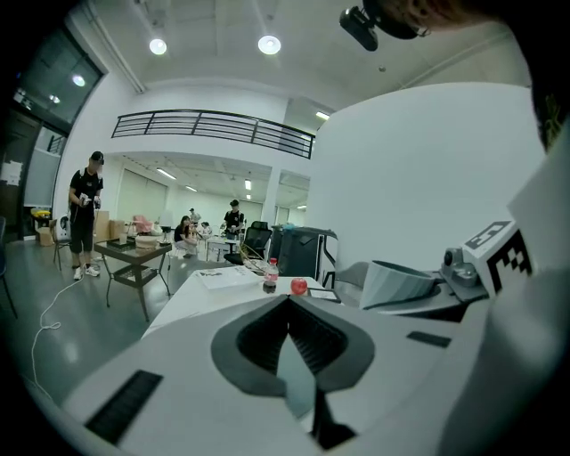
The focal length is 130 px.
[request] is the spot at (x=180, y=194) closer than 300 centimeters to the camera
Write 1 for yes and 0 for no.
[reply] 0
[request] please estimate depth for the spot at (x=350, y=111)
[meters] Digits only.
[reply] 1.755
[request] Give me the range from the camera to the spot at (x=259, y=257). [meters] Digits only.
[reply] 2.022
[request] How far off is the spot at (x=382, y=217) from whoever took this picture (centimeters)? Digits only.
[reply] 119.5
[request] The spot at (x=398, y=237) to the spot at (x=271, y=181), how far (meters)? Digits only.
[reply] 2.553
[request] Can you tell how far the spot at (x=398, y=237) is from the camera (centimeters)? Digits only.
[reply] 100.1
